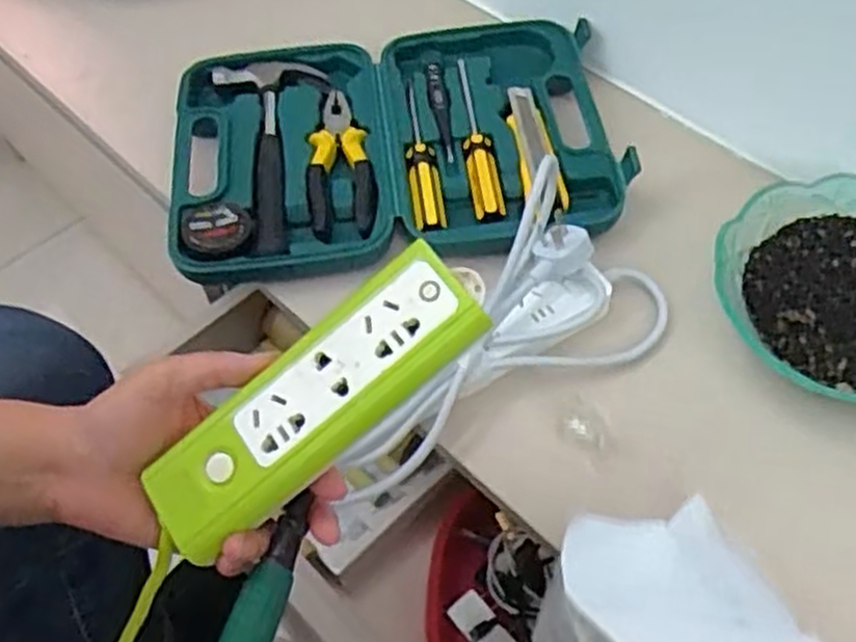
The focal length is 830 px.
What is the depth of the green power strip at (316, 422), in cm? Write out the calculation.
Endpoints: (162, 531), (457, 281)
True size ≈ 18.0 cm
Apparent size = sqrt((457 - 162)^2 + (531 - 281)^2) = 387 px
Distance from the camera = focal length * true size / apparent size = 830 * 18.0 / 387 = 38.6 cm
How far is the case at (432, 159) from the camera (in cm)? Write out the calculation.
Endpoints: (168, 223), (634, 147)
True size ≈ 38.2 cm
Apparent size = sqrt((634 - 168)^2 + (223 - 147)^2) = 472 px
Distance from the camera = focal length * true size / apparent size = 830 * 38.2 / 472 = 67.2 cm
